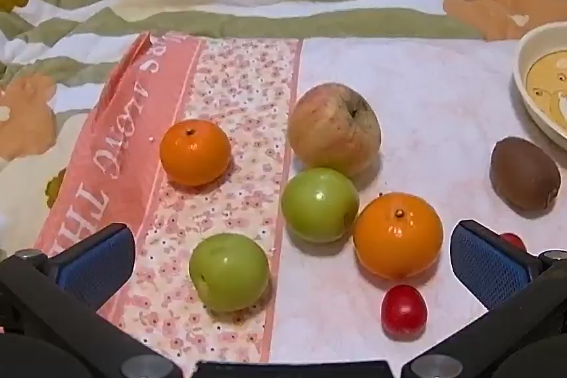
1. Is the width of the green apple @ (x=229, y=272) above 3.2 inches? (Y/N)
N
